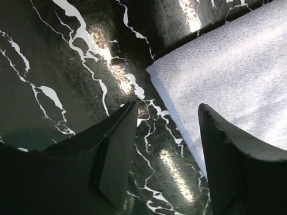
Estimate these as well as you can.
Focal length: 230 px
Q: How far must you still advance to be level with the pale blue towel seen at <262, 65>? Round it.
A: Roughly 6 cm ahead of the tips.
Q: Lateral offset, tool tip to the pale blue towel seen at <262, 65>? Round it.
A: Estimate: 8 cm right.
